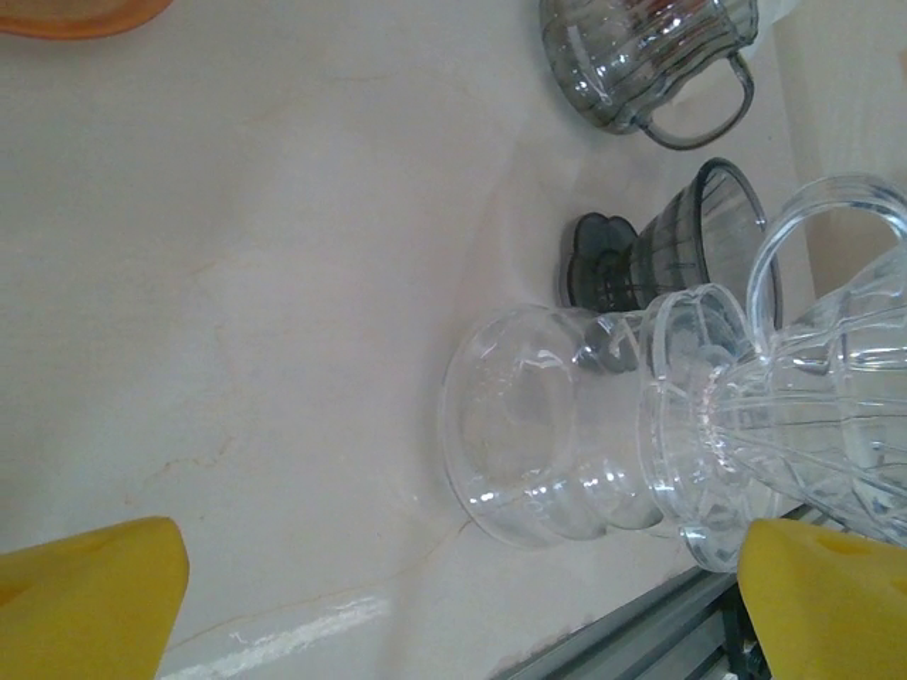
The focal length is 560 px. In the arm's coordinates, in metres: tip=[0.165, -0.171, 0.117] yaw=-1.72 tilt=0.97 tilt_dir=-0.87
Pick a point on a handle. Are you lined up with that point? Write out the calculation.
Handle: at (669, 140)
Spot straight below the gripper: (218, 511)
Error right in the image ≈ 0.259 m
Error up in the image ≈ 0.219 m
Image right, in the arm's axes = (cos(yaw), sin(yaw)) = (cos(-1.72), sin(-1.72)) = (-0.149, -0.989)
Image up, in the arm's axes = (-sin(yaw), cos(yaw)) = (0.989, -0.149)
Move = error right * image right + error up * image up = 0.259 * (-0.149, -0.989) + 0.219 * (0.989, -0.149) = (0.178, -0.289) m
Goal = tip + move = (0.165, -0.171) + (0.178, -0.289) = (0.343, -0.460) m
Length of the move = sqrt(0.178^2 + (-0.289)^2) = 0.339 m
Lined up (within 0.02 m)? 0.339 >= 0.02, so no
